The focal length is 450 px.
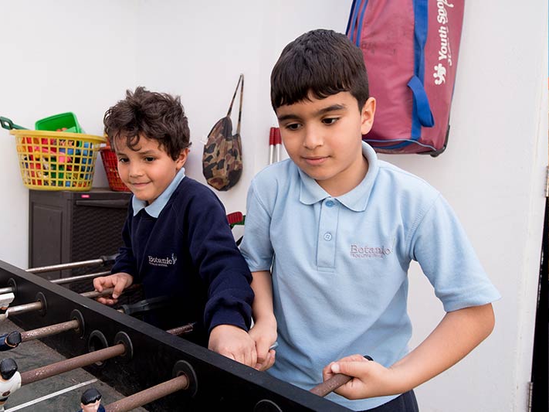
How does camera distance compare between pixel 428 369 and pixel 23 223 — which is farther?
pixel 23 223

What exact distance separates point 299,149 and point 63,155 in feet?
5.37

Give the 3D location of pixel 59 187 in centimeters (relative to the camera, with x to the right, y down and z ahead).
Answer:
(-103, -9, 214)

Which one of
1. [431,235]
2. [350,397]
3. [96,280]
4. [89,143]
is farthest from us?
[89,143]

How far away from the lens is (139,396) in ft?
1.69

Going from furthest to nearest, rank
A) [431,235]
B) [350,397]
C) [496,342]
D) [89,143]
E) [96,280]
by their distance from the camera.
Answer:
[89,143]
[496,342]
[96,280]
[431,235]
[350,397]

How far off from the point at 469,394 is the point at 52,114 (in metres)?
2.36

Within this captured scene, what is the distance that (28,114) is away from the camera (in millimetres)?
2304

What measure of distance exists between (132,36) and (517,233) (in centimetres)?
234

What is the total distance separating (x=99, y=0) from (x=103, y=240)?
53.8 inches

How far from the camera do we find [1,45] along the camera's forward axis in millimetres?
2186

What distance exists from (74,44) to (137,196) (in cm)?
158

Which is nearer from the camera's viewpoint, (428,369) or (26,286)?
(428,369)

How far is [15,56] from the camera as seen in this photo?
2239 mm

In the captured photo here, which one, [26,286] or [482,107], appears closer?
[26,286]

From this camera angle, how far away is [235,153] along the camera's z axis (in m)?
2.19

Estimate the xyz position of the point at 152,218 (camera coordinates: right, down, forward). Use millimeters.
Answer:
(-353, 36, 1296)

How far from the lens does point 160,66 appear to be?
2.64m

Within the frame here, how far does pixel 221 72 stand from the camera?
233 centimetres

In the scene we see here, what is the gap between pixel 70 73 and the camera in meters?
2.45

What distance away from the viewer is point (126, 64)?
2.70m

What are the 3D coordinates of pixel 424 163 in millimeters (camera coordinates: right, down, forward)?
(581, -165, 1753)

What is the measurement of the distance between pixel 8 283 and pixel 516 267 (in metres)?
1.53
